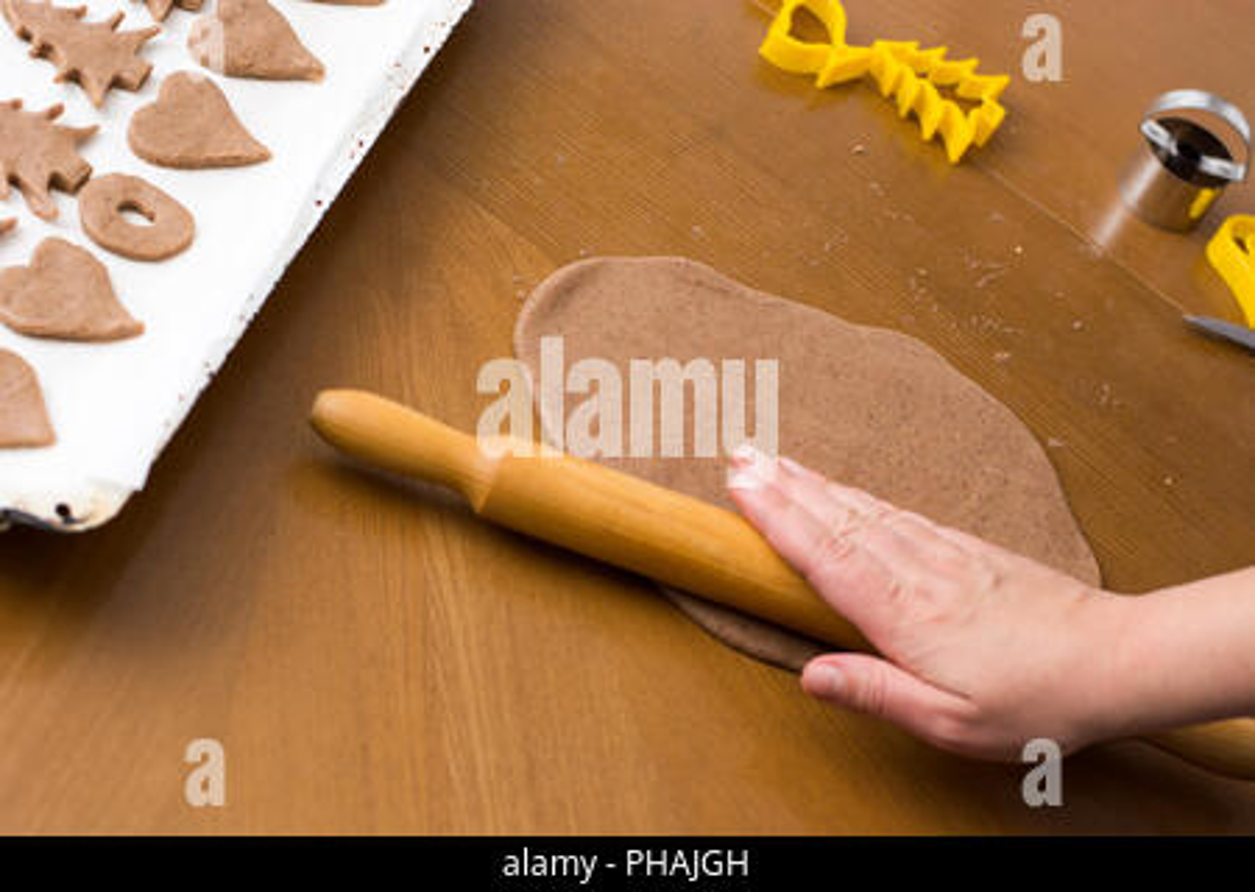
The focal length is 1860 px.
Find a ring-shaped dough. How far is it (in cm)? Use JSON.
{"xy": [126, 232], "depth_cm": 80.0}
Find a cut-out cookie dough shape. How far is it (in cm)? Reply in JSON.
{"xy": [193, 129], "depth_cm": 83.5}
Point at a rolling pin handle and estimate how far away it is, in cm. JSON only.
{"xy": [402, 441], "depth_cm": 74.5}
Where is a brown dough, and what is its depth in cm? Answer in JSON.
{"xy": [818, 411], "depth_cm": 82.7}
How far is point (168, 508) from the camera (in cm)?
75.4
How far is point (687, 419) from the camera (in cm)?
81.5
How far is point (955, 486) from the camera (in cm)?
81.8
